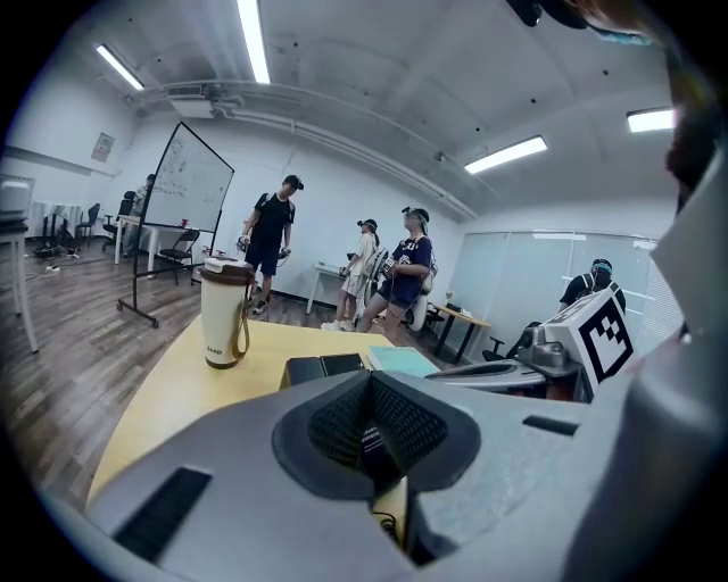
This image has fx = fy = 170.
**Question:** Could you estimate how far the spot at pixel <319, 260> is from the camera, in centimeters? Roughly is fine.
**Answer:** about 293 cm

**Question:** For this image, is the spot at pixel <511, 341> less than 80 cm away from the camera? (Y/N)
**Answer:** N

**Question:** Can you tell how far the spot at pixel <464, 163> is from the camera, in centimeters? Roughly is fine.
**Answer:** about 257 cm

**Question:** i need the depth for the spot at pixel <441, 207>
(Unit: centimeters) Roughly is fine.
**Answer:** about 345 cm

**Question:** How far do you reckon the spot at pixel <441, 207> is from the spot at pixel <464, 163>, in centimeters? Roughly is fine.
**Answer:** about 107 cm

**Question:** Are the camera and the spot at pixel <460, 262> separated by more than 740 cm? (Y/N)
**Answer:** N

